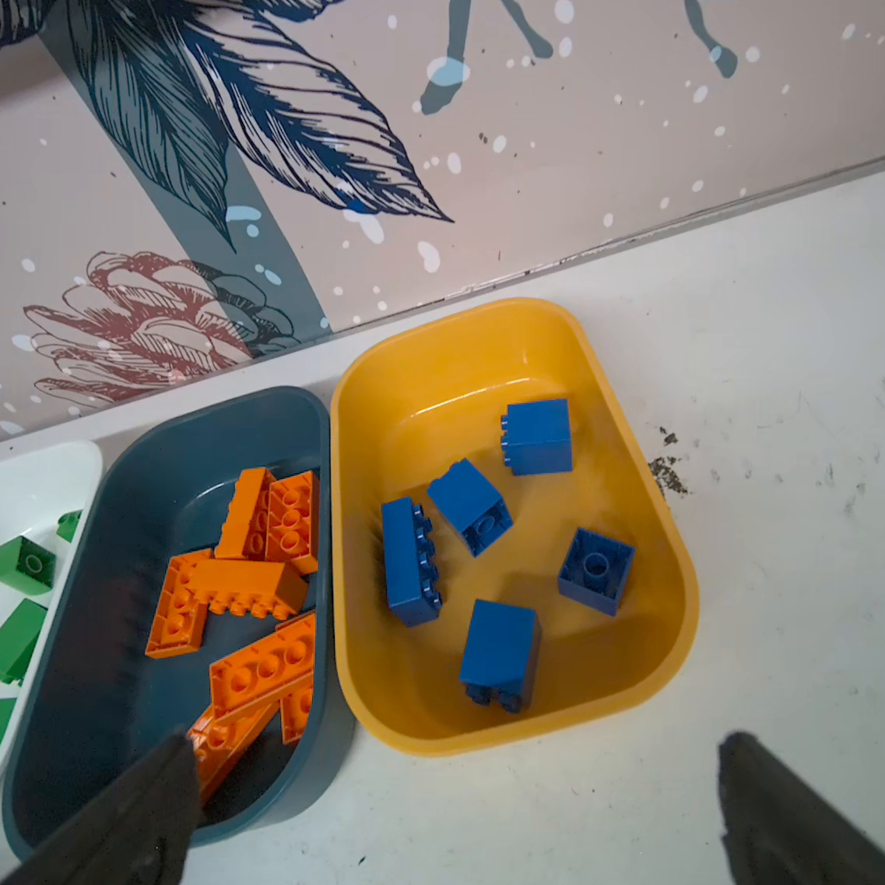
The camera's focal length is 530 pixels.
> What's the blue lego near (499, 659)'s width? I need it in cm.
About 3.5 cm.
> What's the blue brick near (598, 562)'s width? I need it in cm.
About 3.3 cm.
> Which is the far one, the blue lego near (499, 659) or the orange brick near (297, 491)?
The orange brick.
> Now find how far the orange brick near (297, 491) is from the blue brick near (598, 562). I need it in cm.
About 20.3 cm.
